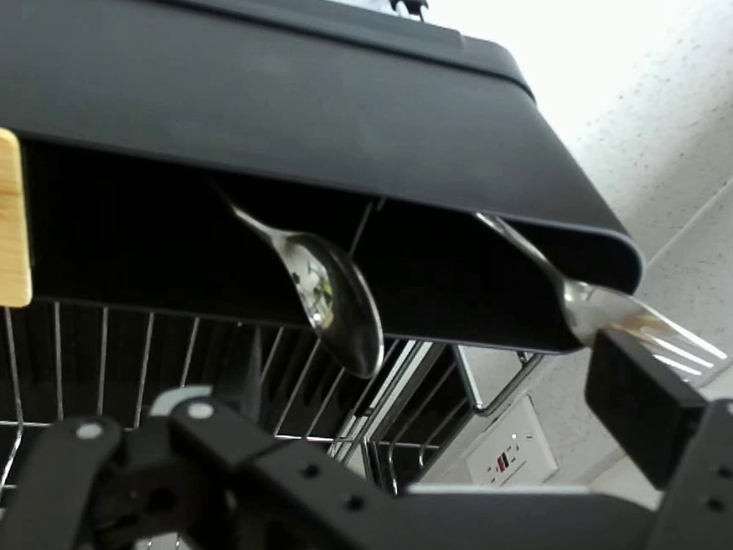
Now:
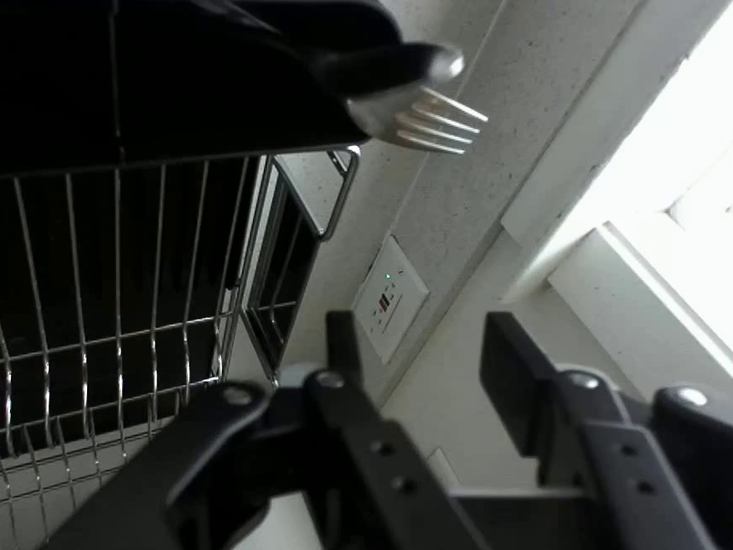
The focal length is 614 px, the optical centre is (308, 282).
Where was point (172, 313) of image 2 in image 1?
[297, 423]
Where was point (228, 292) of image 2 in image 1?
[354, 418]
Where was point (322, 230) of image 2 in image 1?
[482, 404]
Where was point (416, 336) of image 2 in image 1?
hidden
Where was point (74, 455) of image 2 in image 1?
hidden
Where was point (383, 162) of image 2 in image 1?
hidden
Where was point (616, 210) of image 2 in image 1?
out of view
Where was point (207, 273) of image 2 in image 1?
[337, 398]
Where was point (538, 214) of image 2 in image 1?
hidden
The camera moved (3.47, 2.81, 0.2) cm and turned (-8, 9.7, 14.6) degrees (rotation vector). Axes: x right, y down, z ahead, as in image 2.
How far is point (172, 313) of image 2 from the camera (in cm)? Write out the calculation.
Same point in image 1: (297, 423)
Lens distortion: small
Without the rotation = (297, 423) rotated by (8, -9.7, -14.6) degrees = (219, 348)
Disparity in x = 219 - 172 = 47 px
Pixels from centre = 219 - 308 = -89 px
Depth = (focal length * move right - pixels from centre * move ahead) / disparity = (614 * 3.47 - (-89) * 0.2) / 47 = (2130.58 - (-17.8)) / 47 = 2148.38 / 47 = 45.7 cm
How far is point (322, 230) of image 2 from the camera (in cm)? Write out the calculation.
Same point in image 1: (482, 404)
Lens distortion: small
Without the rotation = (482, 404) rotated by (8, -9.7, -14.6) degrees = (386, 282)
Disparity in x = 386 - 322 = 64 px
Pixels from centre = 386 - 308 = 78 px
Depth = (focal length * move right - pixels from centre * move ahead) / disparity = (614 * 3.47 - 78 * 0.2) / 64 = (2130.58 - 15.6) / 64 = 2114.98 / 64 = 33.0 cm
